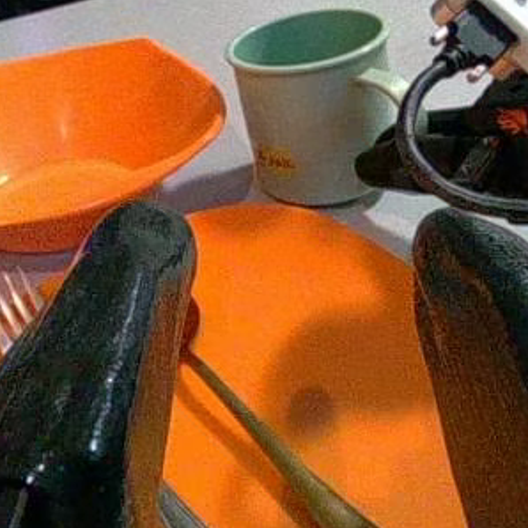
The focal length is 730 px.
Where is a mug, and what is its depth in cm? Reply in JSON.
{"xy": [318, 91], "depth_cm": 32.6}
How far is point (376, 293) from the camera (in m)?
0.29
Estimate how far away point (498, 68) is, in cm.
24.2
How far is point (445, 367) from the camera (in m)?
0.09
